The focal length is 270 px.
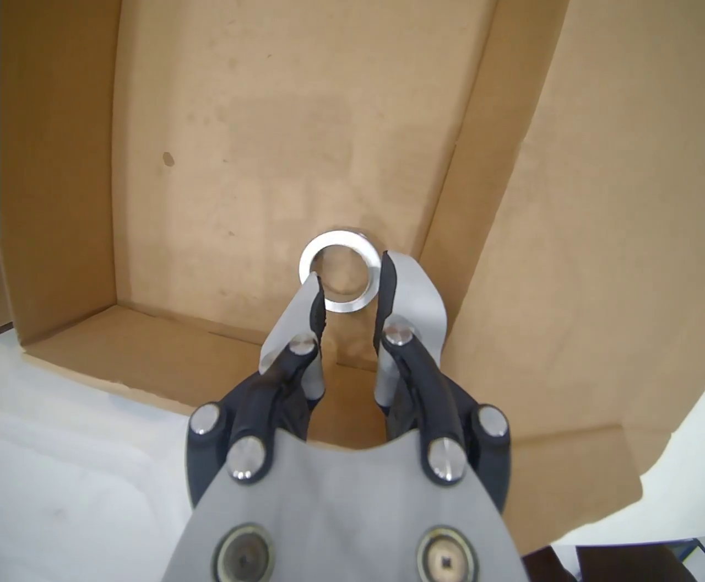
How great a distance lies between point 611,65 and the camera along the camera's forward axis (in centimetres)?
7.7

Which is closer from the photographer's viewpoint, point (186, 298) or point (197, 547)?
point (197, 547)

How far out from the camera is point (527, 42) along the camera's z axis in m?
0.092

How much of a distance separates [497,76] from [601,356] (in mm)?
148

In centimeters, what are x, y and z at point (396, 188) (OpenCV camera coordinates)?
(2.6, -5.2, 15.1)

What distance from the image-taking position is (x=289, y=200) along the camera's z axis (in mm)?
156

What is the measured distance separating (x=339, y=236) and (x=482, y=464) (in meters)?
0.120

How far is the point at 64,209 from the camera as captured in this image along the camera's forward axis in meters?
0.134

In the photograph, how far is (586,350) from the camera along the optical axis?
12.6 centimetres

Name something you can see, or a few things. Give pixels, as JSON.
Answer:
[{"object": "silver ring", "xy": [341, 248]}]

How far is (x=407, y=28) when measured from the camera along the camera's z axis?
12.6cm

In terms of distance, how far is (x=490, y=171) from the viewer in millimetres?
103

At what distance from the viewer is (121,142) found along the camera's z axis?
150 millimetres

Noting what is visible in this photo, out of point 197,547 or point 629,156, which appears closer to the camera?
point 197,547

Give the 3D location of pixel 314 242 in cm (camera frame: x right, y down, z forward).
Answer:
(-2.2, -2.2, 15.5)

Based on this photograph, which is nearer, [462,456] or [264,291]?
[462,456]

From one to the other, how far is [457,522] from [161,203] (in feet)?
0.667
